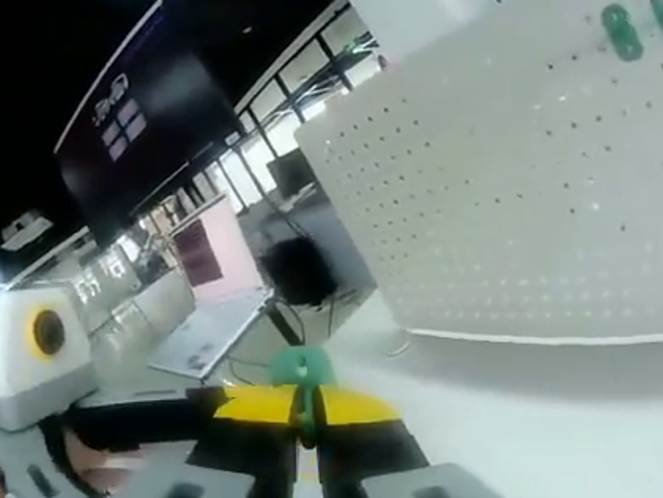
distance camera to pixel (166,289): 3671 millimeters
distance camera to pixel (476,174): 309 millimeters
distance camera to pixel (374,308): 682 millimeters
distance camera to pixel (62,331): 123 millimeters
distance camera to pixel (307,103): 4466 millimeters
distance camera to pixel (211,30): 2649 millimeters
